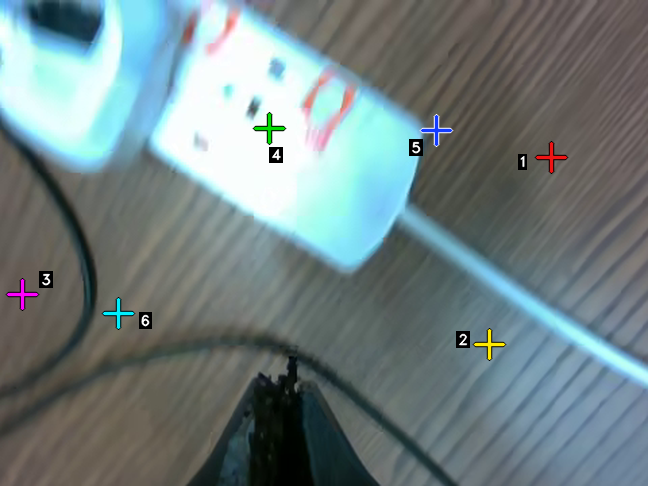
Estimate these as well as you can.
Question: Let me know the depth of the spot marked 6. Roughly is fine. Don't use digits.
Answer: Two hundred seventeen millimetres.

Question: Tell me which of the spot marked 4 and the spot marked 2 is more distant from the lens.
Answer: The spot marked 2.

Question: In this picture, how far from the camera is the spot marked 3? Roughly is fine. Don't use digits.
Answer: Two hundred sixteen millimetres.

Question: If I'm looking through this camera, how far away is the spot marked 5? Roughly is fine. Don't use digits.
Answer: One hundred ninety-five millimetres.

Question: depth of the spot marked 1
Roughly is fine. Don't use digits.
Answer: One hundred ninety-seven millimetres.

